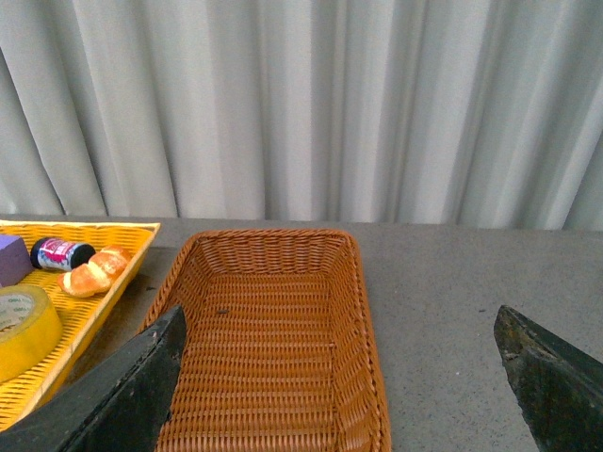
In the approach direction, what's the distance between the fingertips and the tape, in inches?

8.9 in from the fingertips.

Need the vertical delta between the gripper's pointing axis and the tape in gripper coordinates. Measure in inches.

8.9 in down in the tool frame.

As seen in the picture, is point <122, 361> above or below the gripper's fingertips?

In the picture, point <122, 361> is below the gripper's fingertips.

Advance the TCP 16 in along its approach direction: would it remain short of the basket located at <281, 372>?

no

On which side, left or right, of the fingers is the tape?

Left, that's it.

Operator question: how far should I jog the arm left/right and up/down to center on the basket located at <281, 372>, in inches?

Roughly 1.2 in left and 10.5 in down.

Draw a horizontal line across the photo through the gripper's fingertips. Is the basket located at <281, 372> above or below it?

The basket located at <281, 372> appears below the gripper's fingertips in the photo.

